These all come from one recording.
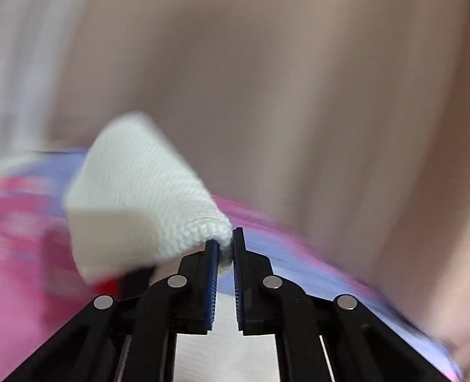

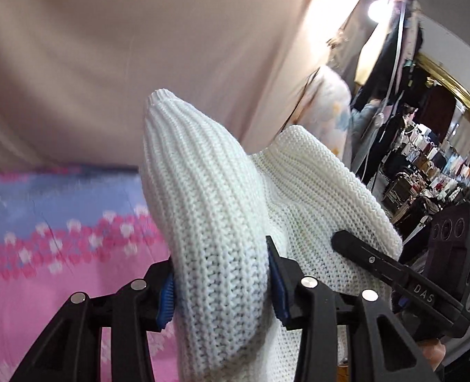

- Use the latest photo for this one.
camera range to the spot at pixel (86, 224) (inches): 17
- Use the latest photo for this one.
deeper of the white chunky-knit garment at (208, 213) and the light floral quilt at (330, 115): light floral quilt
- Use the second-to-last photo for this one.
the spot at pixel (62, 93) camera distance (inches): 10
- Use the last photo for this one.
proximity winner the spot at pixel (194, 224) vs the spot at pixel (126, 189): spot at pixel (194, 224)
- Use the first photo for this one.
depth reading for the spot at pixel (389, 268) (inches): 17
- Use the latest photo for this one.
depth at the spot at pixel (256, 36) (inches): 19
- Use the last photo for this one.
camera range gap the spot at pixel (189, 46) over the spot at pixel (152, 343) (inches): 4
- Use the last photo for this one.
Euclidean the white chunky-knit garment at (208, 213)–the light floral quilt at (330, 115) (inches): 31
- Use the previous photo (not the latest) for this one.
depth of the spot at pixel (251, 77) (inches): 12
